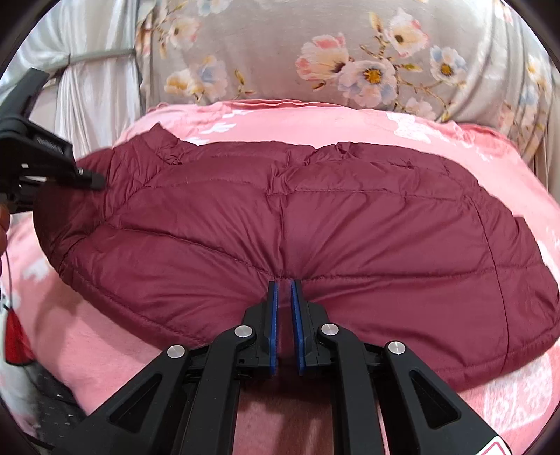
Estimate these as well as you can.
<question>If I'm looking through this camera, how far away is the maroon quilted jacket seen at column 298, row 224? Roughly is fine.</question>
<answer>143 mm</answer>
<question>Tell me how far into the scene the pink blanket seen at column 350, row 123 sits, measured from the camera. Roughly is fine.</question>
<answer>528 mm</answer>
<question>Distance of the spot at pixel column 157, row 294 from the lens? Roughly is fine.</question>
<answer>113 mm</answer>
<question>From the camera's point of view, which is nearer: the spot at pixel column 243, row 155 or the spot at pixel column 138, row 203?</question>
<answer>The spot at pixel column 138, row 203</answer>
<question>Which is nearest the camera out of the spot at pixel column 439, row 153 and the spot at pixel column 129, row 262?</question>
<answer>The spot at pixel column 129, row 262</answer>
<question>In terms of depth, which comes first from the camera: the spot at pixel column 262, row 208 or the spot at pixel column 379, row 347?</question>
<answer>The spot at pixel column 379, row 347</answer>
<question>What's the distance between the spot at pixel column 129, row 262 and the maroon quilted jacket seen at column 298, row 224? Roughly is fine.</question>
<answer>123 mm</answer>
